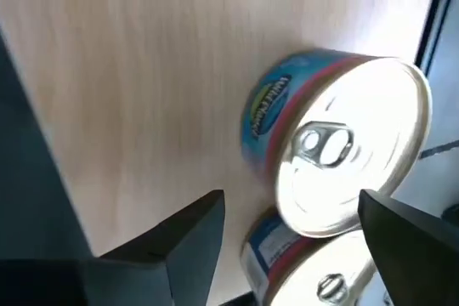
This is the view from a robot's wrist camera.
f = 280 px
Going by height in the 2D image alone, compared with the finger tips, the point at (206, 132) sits higher.
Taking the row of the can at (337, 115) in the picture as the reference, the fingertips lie below it.
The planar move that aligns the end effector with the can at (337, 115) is 17 millimetres right and 30 millimetres up.
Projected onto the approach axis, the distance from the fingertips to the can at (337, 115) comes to 17 millimetres.
